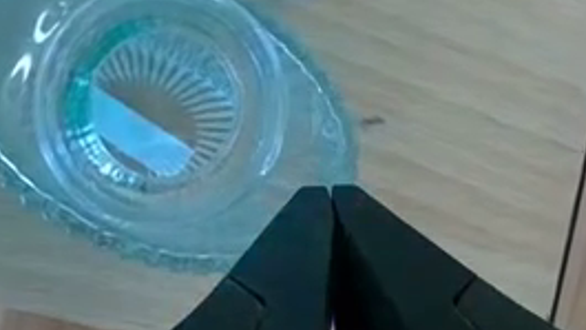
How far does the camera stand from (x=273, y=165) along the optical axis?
0.18 metres

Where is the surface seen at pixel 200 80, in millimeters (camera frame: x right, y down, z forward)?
(-23, -21, 173)

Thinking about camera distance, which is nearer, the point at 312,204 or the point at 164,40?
the point at 312,204

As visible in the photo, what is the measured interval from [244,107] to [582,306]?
150 millimetres

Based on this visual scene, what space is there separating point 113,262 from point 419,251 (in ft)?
0.35

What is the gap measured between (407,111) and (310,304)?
12.6 cm

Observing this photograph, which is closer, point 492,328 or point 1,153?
point 492,328

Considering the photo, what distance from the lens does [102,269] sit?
0.562ft

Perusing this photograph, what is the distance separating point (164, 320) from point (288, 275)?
10.8cm

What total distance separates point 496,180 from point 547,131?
2.1 centimetres

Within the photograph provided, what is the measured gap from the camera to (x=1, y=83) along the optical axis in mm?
163

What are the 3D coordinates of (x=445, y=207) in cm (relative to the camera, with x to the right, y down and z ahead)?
(4.0, 1.1, 19.3)

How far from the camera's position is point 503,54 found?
19.6cm

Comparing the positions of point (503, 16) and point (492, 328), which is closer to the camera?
point (492, 328)

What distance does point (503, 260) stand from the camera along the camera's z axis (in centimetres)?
19.7

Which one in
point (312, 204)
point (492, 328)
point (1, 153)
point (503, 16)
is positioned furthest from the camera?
point (503, 16)

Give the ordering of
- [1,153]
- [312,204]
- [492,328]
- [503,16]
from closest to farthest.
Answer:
[492,328] → [312,204] → [1,153] → [503,16]

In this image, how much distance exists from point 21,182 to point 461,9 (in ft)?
0.40

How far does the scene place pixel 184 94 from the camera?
0.564 ft

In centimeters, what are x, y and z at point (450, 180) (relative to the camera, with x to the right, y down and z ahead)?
(4.1, 0.4, 19.3)

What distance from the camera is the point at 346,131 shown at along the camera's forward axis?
185 mm

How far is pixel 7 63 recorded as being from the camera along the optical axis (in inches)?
6.41

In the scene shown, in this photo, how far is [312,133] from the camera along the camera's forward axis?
0.18m
